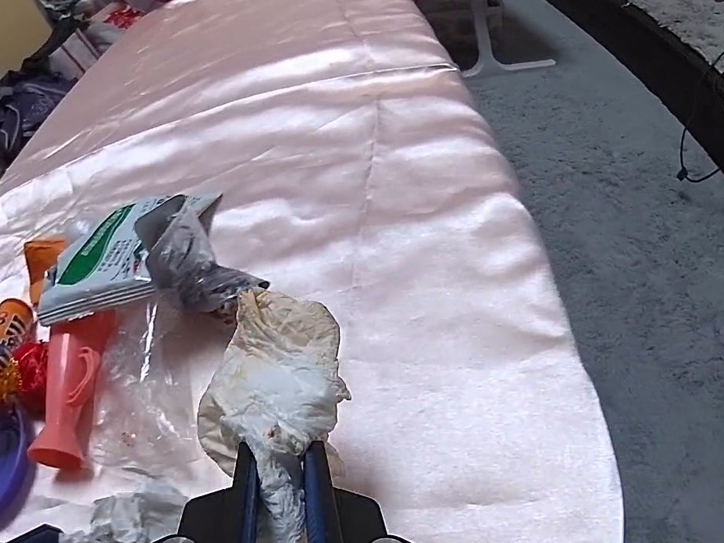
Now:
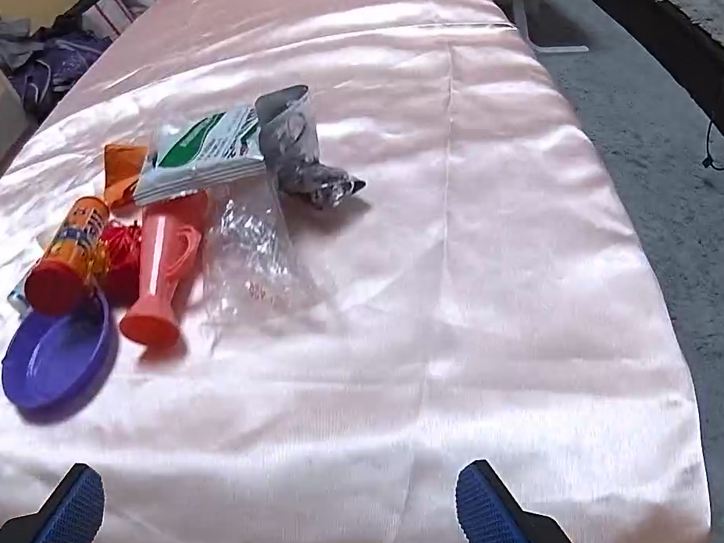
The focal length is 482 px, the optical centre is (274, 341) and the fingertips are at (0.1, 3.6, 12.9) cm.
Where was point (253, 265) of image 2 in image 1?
[145, 395]
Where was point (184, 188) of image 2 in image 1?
[80, 310]
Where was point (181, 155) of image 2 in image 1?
[81, 268]
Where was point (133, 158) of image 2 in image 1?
[50, 258]
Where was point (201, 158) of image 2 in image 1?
[100, 271]
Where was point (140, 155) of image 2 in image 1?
[55, 256]
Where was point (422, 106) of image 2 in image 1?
[340, 181]
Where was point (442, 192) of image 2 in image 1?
[347, 295]
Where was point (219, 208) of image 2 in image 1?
[116, 328]
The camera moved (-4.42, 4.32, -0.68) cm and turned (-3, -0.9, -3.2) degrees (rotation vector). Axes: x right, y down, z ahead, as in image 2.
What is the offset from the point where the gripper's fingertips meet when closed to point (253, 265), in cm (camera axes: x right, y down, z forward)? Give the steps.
Match in image 1: (145, 395)
Lens distortion: small
With the camera's turn undone = (145, 395) rotated by (3, 0.9, 3.2) degrees = (152, 362)
Shift in x = 152 - 253 = -101 px
Pixels from centre = 152 - 274 = -122 px
Depth = (focal length * move right - pixels from centre * move ahead) / shift = (482 * (-4.42) - (-122) * (-0.68)) / (-101) = (-2130.44 - 82.96) / (-101) = -2213.4 / (-101) = 21.9 cm
Right of the camera = (x - centre x) * depth / focal length = (253 - 274) * 21.9 / 482 = -1.0 cm
Down from the camera = (y - centre y) * depth / focal length = (265 - 341) * 21.9 / 482 = -3.5 cm
Offset = (right, down, depth) - fingertips = (-1.0, -3.5, 21.9) - (0.1, 3.6, 12.9) = (-1.1, -7.1, 9.0) cm
Between the fingers? no
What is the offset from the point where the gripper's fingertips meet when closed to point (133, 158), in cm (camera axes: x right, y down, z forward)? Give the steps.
Match in image 1: (50, 258)
Lens distortion: too large to triangulate
Depth by eye: about 29.4 cm
Right of the camera: about -9.4 cm
Down from the camera: about -12.1 cm
Offset = (right, down, depth) - fingertips = (-9.4, -12.1, 29.4) - (0.1, 3.6, 12.9) = (-9.5, -15.7, 16.5) cm
Between the fingers? no
